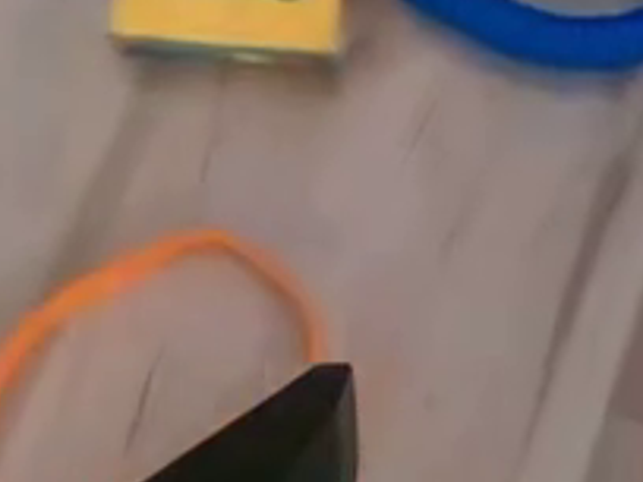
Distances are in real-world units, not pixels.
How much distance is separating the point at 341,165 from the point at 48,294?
0.053 metres

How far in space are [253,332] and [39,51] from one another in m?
0.063

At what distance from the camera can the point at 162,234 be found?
0.583ft

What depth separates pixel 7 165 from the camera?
0.596 ft

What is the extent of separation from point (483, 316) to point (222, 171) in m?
0.051

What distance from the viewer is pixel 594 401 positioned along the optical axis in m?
0.167

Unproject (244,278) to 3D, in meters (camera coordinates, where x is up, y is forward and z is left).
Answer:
(-0.006, 0.175, 0.012)

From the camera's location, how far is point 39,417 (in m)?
0.171

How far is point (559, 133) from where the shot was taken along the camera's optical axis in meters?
0.179

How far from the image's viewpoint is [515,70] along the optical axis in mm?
183

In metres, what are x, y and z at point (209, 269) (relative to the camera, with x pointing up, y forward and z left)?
(-0.005, 0.176, 0.018)

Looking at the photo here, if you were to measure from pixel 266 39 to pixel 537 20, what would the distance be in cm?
4.7

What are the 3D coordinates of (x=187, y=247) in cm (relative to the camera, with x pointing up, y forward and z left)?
(-0.1, 17.7, 2.2)

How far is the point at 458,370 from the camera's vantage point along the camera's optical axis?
0.556 feet

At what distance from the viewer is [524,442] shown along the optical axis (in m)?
0.166

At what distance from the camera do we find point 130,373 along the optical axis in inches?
6.77
